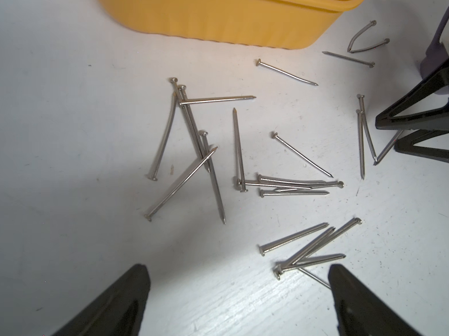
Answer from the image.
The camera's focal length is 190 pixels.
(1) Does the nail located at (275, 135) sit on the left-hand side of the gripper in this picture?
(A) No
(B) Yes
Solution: (A) No
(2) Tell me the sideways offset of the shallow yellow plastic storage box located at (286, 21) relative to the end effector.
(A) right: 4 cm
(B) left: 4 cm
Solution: (A) right: 4 cm
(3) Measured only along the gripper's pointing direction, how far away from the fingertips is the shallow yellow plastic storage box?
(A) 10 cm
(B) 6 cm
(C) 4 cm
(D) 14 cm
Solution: (D) 14 cm
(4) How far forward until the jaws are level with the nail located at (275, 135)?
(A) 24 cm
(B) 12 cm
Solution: (B) 12 cm
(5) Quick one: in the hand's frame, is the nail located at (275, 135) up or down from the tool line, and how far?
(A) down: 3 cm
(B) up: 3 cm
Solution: (B) up: 3 cm
